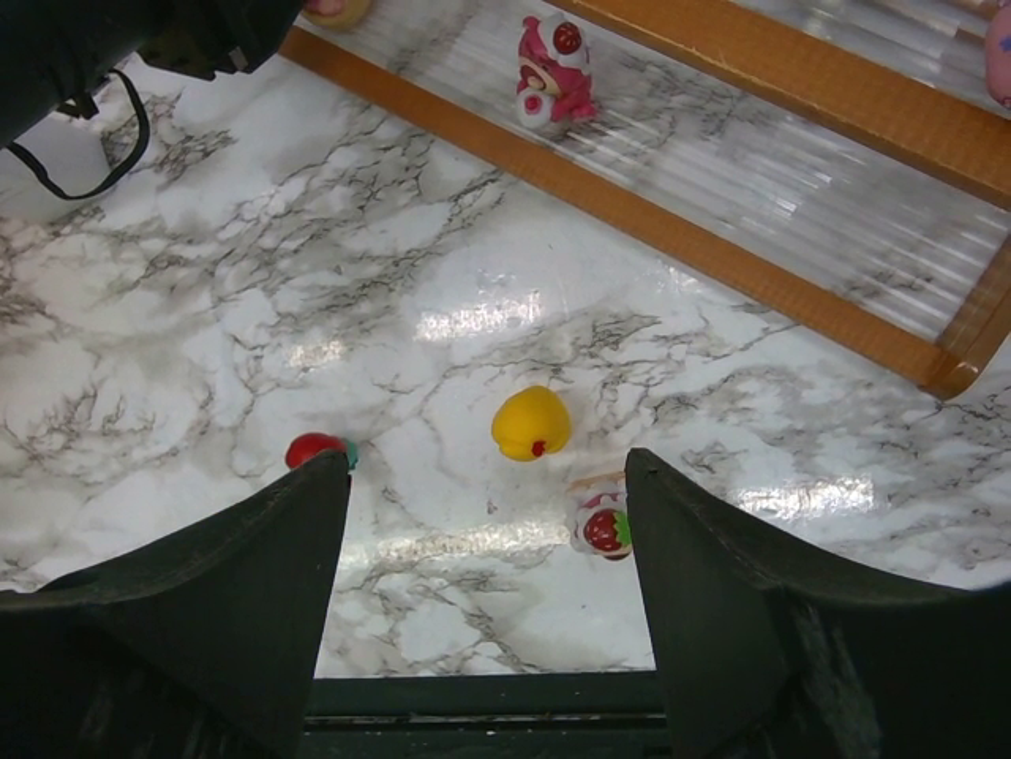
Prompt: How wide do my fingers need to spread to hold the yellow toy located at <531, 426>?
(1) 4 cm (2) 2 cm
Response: 1

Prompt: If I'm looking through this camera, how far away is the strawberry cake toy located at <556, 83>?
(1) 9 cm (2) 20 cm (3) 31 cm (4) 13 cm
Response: 3

